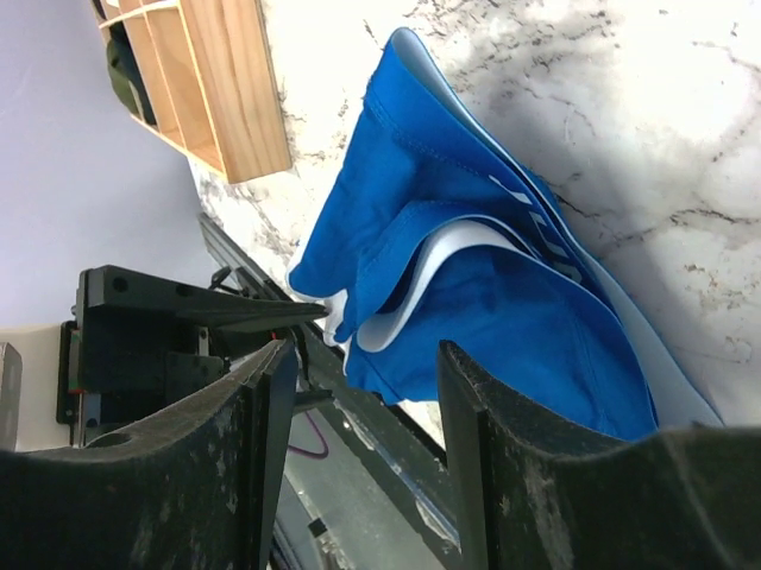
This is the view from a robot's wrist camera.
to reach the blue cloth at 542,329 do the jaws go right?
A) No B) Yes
B
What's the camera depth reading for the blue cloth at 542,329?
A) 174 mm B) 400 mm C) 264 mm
A
